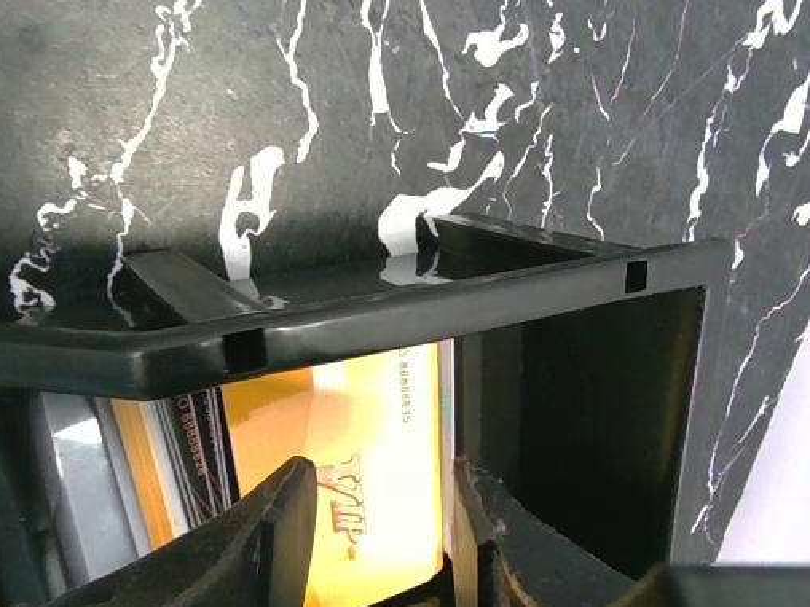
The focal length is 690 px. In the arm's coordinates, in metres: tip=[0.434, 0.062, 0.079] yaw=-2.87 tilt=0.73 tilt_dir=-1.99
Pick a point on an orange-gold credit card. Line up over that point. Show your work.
Orange-gold credit card: at (346, 413)
Where the gripper would land: (327, 428)
Gap right in the image ≈ 0.005 m
Gap up in the image ≈ 0.003 m
Image right, in the arm's axes = (cos(yaw), sin(yaw)) = (cos(-2.87), sin(-2.87)) = (-0.963, -0.268)
Image up, in the arm's axes = (-sin(yaw), cos(yaw)) = (0.268, -0.963)
Move = gap right × image right + gap up × image up = 0.005 × (-0.963, -0.268) + 0.003 × (0.268, -0.963) = (-0.004, -0.004) m
Goal = tip + move = (0.434, 0.062) + (-0.004, -0.004) = (0.430, 0.058) m
Length of the move = √((-0.004)² + (-0.004)²) = 0.006 m
Lined up to begin with (within 0.02 m)? 0.006 < 0.02, so yes
